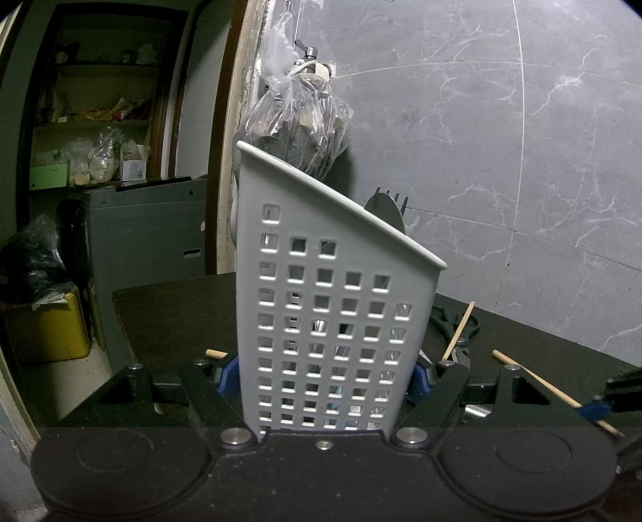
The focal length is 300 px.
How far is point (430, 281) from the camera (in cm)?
9.5
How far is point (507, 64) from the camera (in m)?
0.341
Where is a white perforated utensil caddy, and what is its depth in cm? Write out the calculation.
Position in the image: (335, 292)
Edge pixels: (236, 288), (434, 291)
Size in pixels = sqrt((434 - 236)^2 + (291 - 288)^2) = 198 px
Physical size: about 6.6 cm
Depth = focal length * physical size / size in pixels = 300 * 6.6 / 198 = 10.0 cm
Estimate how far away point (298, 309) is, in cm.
9.8
